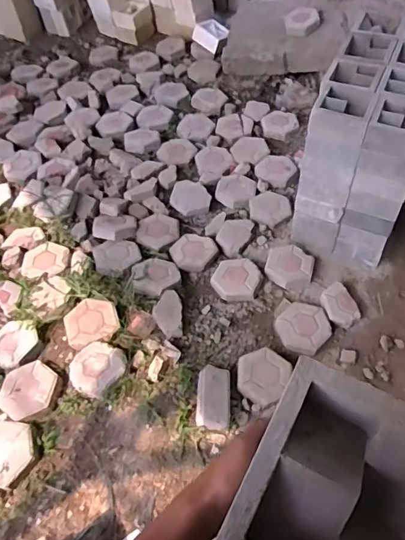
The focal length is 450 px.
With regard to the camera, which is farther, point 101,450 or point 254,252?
point 254,252

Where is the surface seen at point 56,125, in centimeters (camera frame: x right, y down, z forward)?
(-85.9, -85.5, 270.4)

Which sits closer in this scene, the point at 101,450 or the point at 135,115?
the point at 101,450

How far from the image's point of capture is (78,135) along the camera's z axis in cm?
261.5

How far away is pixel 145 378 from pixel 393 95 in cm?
135.0

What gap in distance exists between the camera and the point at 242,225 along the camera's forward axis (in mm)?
2152

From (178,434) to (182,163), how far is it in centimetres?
148.3

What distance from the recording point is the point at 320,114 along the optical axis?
156.1cm

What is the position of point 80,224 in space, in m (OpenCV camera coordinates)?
(-0.571, -0.213, 2.142)

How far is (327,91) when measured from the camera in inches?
64.24

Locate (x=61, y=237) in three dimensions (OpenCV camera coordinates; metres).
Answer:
(-0.643, -0.147, 2.096)

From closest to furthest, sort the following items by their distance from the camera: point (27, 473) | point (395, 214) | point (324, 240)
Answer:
point (27, 473), point (395, 214), point (324, 240)

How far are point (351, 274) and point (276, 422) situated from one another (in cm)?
162.2

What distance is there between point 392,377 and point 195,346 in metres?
0.77

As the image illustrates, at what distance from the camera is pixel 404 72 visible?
5.505ft

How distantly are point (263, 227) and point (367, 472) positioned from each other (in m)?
1.74

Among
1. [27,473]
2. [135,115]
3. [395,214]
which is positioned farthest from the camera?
[135,115]

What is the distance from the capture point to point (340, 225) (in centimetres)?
189.6

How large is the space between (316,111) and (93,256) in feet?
3.66

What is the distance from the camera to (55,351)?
1.76 meters

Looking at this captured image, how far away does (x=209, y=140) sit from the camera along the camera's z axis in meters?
2.56

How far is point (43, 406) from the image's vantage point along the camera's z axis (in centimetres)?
157.9
